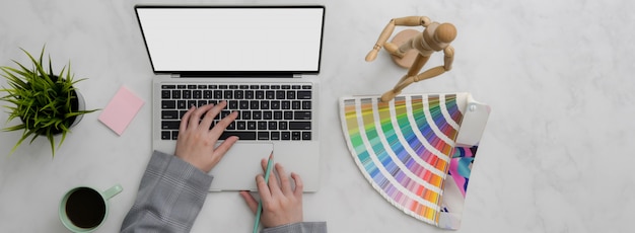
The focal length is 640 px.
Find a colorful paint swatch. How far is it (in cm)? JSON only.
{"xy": [411, 151], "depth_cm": 116.8}
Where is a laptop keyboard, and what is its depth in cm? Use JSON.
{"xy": [251, 107], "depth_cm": 114.6}
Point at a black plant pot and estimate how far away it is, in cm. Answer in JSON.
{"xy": [69, 121], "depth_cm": 111.8}
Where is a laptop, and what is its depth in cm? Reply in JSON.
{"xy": [242, 80], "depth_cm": 114.4}
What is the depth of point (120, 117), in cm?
116.8
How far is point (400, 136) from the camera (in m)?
1.167
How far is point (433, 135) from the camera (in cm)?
116.4
